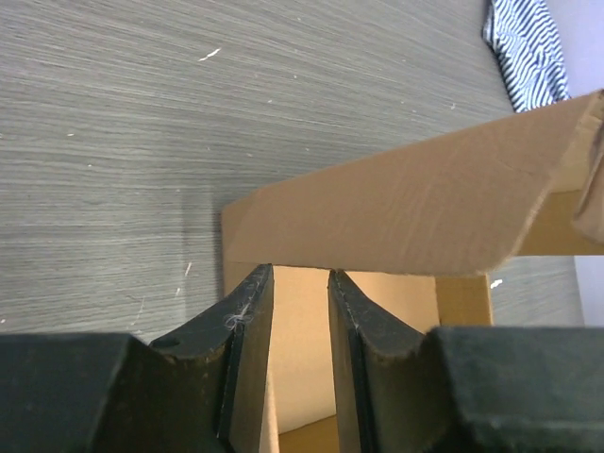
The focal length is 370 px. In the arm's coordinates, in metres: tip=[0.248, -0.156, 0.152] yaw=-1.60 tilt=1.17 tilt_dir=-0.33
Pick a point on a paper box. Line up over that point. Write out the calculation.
Paper box: at (420, 217)
Going straight down, the gripper lands at: (184, 281)
Error right in the picture ≈ 0.022 m
Error up in the picture ≈ 0.018 m
Picture right, in the arm's axes = (cos(yaw), sin(yaw)) = (cos(-1.60), sin(-1.60)) = (-0.029, -1.000)
Picture up, in the arm's axes = (-sin(yaw), cos(yaw)) = (1.000, -0.029)
Move = error right × picture right + error up × picture up = 0.022 × (-0.029, -1.000) + 0.018 × (1.000, -0.029) = (0.017, -0.023) m
Goal = tip + move = (0.248, -0.156) + (0.017, -0.023) = (0.265, -0.179) m
Length of the move = √(0.017² + (-0.023)²) = 0.029 m
Lined up before the move (within 0.02 m)? 0.029 ≥ 0.02, so no
